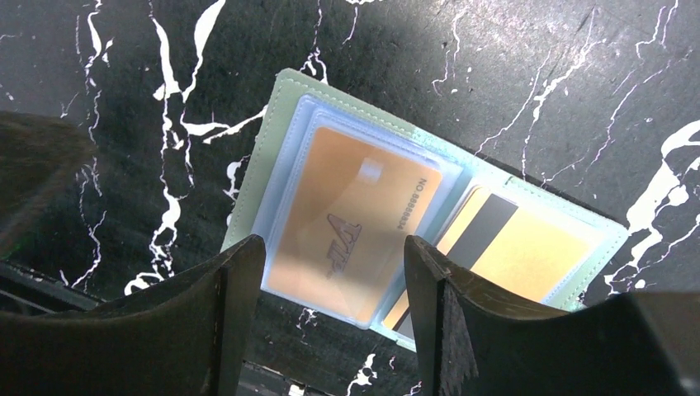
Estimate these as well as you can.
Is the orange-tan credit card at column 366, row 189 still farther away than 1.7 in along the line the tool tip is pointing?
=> no
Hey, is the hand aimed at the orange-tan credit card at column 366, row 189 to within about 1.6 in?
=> yes
